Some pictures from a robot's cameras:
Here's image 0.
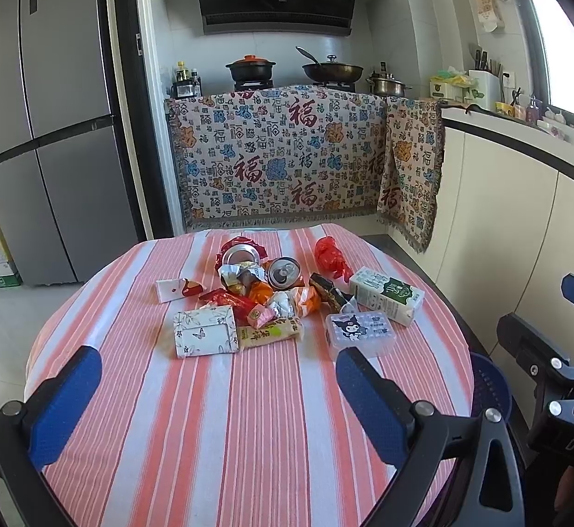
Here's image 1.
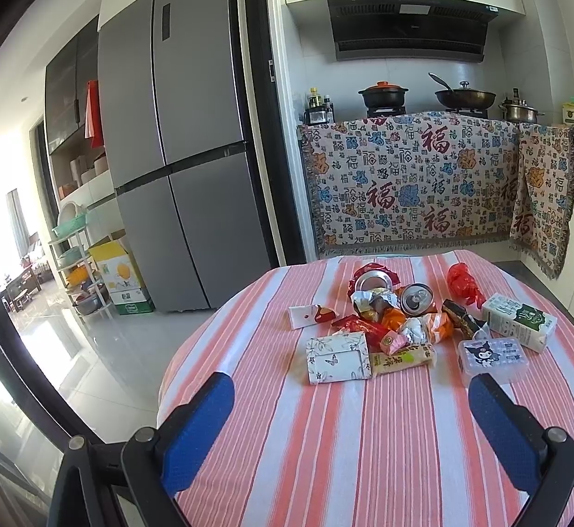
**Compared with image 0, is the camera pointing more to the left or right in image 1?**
left

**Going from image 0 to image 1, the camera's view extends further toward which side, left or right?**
left

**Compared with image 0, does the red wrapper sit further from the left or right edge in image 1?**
left

